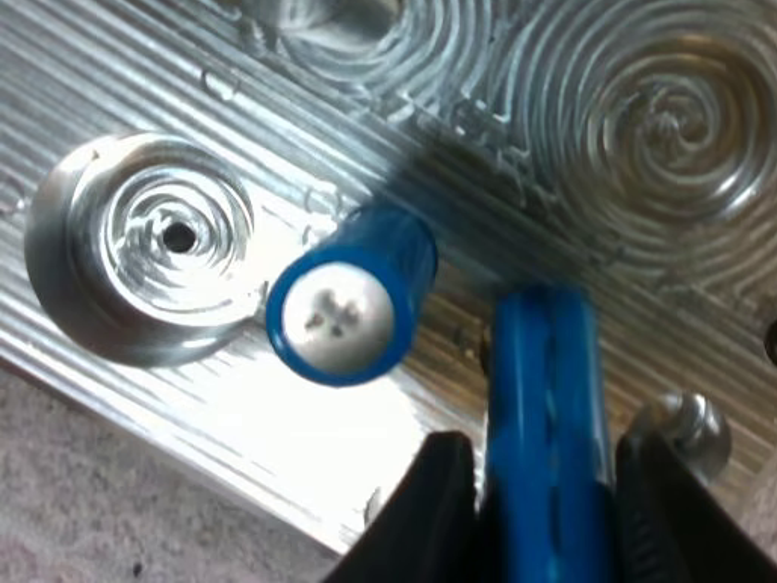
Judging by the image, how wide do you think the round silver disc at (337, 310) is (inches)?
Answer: 0.5 inches
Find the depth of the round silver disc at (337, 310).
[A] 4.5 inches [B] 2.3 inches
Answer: A
